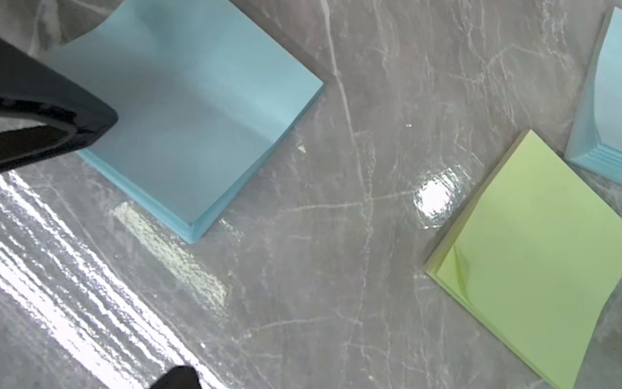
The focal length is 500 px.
The camera sees pixel <126, 276> at a depth of nine inches.
Pixel <259, 287> lies at a distance from pixel <183, 222> of about two inches.
In this image, the depth of pixel <259, 287> is roughly nine inches.
Pixel <493, 249> sits eight inches from the camera.
Pixel <523, 381> has a depth from the camera of nine inches.
In this image, the depth of pixel <525, 318> is roughly eight inches.
Pixel <183, 222> has a depth from the camera of seven inches.
Along the camera's viewing axis, pixel <550, 98> is nine inches out.
